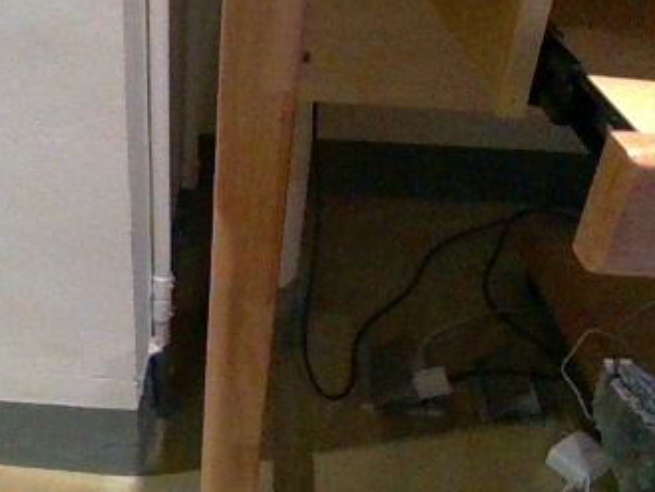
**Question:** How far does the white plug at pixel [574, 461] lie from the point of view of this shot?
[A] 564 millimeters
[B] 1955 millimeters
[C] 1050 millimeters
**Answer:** C

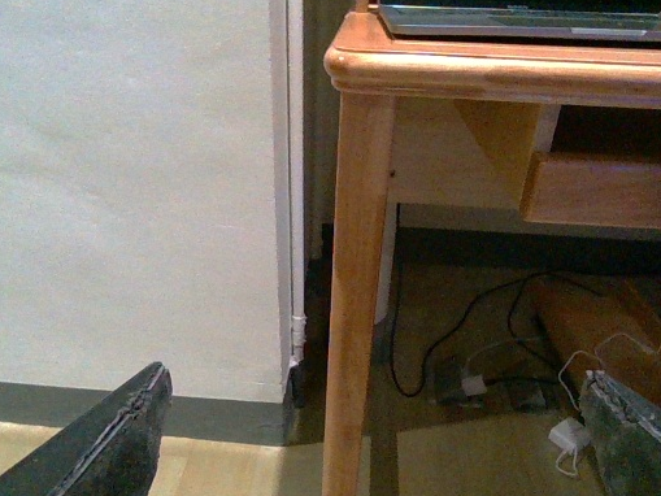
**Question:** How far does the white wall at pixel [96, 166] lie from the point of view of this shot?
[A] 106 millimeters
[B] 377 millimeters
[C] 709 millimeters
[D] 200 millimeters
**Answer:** C

